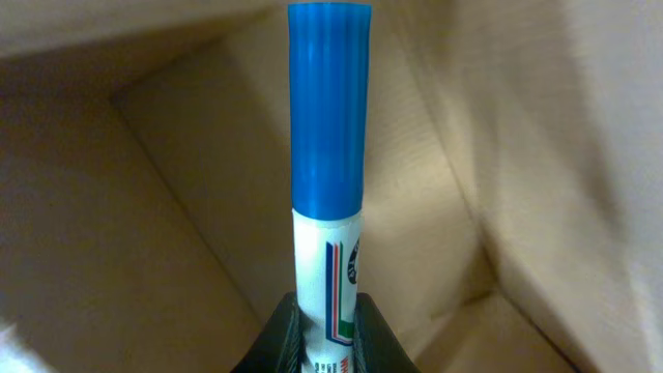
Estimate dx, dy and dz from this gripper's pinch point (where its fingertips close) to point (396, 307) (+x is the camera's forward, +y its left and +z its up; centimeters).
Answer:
(9.4, -3.8, -3.4)

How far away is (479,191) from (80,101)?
0.173m

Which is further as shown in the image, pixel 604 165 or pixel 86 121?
pixel 86 121

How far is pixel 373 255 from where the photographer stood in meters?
0.181

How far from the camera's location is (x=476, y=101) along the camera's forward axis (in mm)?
117

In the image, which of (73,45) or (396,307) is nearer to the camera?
(73,45)

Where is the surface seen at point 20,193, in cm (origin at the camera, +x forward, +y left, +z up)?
(9.1, 8.4, -0.2)

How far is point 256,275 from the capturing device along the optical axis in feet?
0.592

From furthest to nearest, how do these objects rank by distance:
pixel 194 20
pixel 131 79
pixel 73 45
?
pixel 131 79 > pixel 194 20 > pixel 73 45

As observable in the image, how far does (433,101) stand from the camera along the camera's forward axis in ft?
0.501

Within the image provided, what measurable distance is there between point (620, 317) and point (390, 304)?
10.7 cm

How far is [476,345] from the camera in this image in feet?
0.528

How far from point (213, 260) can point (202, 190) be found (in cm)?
3.8

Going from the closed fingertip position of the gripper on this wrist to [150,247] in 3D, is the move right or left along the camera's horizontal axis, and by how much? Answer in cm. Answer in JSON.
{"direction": "left", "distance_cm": 7.1}

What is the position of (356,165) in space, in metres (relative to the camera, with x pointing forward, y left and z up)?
(0.068, -0.006, 0.004)

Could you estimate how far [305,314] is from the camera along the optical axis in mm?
78

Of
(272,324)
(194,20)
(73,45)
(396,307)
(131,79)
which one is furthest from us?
(396,307)

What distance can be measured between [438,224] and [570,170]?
93 mm

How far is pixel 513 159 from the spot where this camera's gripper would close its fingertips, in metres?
0.078

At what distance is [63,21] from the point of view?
3.28 inches

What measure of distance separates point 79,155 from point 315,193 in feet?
0.331

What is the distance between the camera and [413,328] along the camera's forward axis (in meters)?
0.188

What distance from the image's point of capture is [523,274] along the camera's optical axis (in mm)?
149

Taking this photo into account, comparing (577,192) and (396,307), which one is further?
(396,307)

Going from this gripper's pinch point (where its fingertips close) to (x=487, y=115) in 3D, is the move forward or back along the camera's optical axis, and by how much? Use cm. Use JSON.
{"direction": "forward", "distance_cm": 2.0}

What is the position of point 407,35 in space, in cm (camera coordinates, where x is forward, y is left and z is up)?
(14.5, -3.4, 6.5)

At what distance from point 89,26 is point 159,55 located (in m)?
0.049
